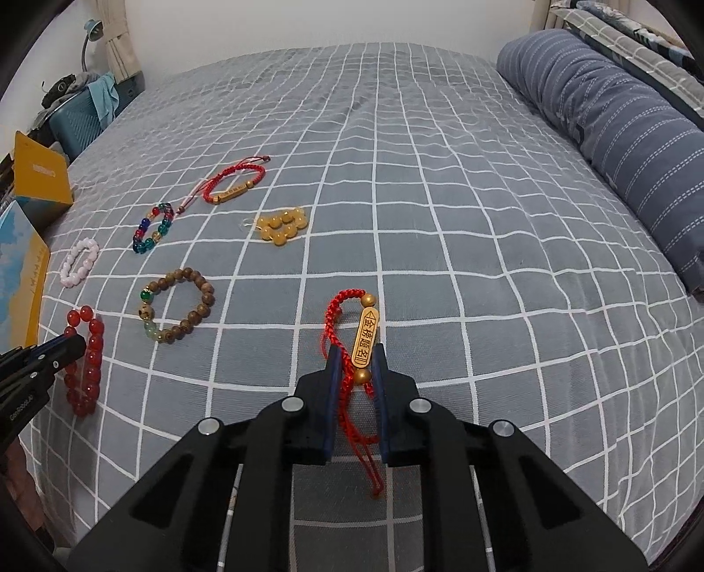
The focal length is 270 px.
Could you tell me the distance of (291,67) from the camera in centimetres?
59.1

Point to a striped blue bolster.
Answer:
(625, 132)

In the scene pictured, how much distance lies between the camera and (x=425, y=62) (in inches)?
22.95

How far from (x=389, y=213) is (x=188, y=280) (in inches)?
6.43

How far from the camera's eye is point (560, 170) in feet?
0.974

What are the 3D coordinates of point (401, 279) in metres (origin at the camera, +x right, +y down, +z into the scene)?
(0.028, -0.005, 0.173)

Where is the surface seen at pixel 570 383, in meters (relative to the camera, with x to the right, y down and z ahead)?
(0.138, 0.063, 0.129)

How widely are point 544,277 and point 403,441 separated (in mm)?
180

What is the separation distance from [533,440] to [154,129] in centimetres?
84.3

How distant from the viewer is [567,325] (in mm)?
152

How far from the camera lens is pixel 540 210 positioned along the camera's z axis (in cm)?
22.4

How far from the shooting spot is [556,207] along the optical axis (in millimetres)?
229

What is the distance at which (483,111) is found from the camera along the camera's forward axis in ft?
1.387

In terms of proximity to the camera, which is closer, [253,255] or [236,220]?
[253,255]

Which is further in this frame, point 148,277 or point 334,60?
point 334,60

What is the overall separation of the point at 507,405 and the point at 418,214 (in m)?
0.157

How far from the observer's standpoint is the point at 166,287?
0.534 ft

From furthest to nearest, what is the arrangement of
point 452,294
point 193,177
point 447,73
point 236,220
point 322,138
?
point 447,73
point 322,138
point 193,177
point 236,220
point 452,294
